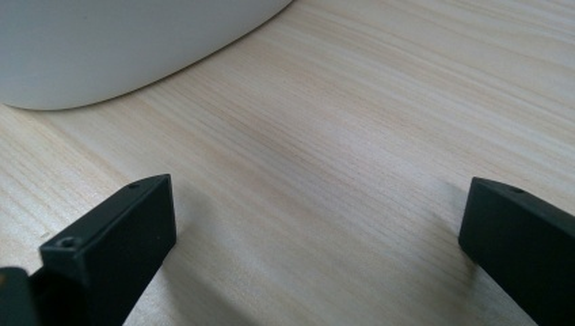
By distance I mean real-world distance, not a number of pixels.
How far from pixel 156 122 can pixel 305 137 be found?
63mm

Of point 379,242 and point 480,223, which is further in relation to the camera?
point 379,242

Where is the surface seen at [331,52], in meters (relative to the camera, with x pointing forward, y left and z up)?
(0.140, -0.021, 0.053)

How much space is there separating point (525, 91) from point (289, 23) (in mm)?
112

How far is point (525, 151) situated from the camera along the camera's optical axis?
0.115 meters

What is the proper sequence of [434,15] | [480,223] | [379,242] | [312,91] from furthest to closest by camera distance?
[434,15] → [312,91] → [379,242] → [480,223]

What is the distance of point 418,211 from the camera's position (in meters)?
0.105

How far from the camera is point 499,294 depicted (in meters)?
0.092

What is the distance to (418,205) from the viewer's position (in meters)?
0.106

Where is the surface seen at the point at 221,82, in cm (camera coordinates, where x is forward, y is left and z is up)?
(13.3, 2.9, 3.6)

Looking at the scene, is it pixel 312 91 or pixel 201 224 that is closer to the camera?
pixel 201 224

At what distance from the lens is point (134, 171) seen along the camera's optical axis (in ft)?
0.372

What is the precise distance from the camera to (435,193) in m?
0.108

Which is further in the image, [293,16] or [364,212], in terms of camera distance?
[293,16]

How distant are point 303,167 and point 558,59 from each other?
0.131 meters

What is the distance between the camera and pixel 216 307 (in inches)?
3.63

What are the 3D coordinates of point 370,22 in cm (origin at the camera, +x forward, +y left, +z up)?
(14.9, -4.3, 7.1)

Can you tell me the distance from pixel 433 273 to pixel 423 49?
0.335ft

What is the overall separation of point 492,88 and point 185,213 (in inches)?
5.47

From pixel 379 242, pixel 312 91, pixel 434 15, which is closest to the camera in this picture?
pixel 379 242

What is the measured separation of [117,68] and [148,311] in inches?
3.55

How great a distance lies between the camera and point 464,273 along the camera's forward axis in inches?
3.76

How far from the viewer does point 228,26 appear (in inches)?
5.23
